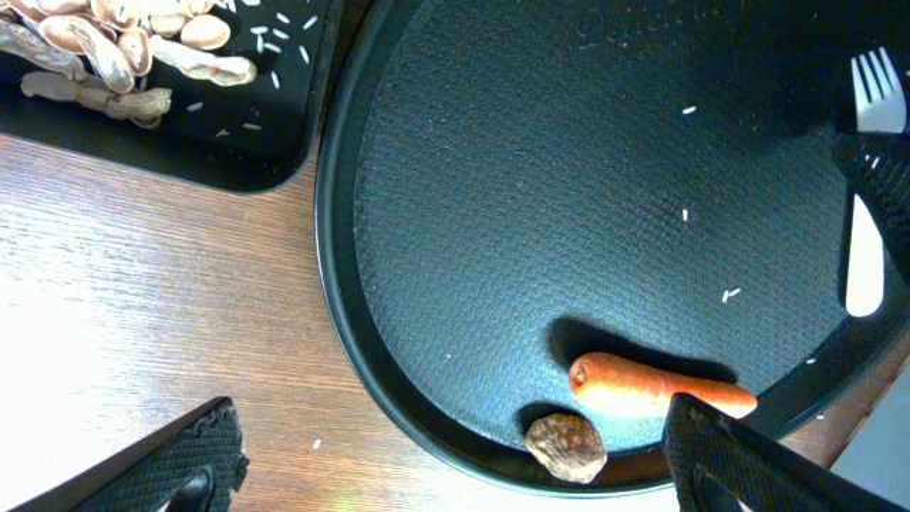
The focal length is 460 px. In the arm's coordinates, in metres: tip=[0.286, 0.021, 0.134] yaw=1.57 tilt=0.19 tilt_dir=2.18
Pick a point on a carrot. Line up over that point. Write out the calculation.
Carrot: pixel (627, 390)
Spot straight below the gripper: (409, 226)
Gap right in the picture ~ 0.120 m
Gap up in the picture ~ -0.096 m
Picture right, in the arm's axes = (cos(yaw), sin(yaw)) = (cos(1.57), sin(1.57)) = (0.001, 1.000)
Picture up, in the arm's axes = (-sin(yaw), cos(yaw)) = (-1.000, 0.001)
Move = gap right * picture right + gap up * picture up = 0.120 * (0.001, 1.000) + (-0.096) * (-1.000, 0.001) = (0.096, 0.120) m
Goal = tip + move = (0.286, 0.021) + (0.096, 0.120) = (0.382, 0.141) m
Distance to move = sqrt(0.096**2 + 0.120**2) = 0.154 m
Lined up before the move (within 0.02 m)? 0.154 >= 0.02, so no
